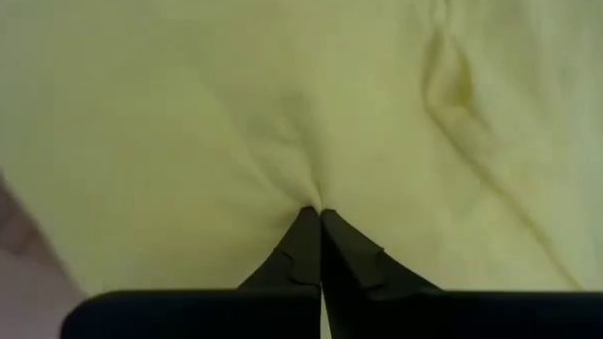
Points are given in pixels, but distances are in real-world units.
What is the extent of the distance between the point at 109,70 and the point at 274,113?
2.24 inches

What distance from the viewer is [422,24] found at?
0.429ft

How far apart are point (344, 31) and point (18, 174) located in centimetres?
12.2

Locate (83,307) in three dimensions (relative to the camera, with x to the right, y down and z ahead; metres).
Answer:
(-0.024, 0.015, 0.034)

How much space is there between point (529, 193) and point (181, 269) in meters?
0.146

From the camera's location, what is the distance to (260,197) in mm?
117

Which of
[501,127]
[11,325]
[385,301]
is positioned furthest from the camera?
[501,127]

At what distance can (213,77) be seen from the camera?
0.114m

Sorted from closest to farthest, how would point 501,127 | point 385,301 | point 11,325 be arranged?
point 385,301, point 11,325, point 501,127

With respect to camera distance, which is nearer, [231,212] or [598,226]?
[231,212]

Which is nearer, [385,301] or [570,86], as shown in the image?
[385,301]

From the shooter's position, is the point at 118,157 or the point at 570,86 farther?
the point at 570,86

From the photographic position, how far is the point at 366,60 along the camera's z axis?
0.126m

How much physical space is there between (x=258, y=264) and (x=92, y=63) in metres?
0.089

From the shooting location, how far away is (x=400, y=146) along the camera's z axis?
13.0cm

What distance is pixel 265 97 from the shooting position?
0.117m

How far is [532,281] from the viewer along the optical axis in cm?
14.6

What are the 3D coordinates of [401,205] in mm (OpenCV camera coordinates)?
(40, 14, 130)

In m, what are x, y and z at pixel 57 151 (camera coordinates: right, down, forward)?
(-0.080, -0.006, 0.104)

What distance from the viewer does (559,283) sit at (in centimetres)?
14.9

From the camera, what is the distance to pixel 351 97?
12.4 cm

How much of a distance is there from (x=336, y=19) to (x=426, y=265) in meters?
0.105

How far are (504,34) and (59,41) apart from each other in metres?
0.168
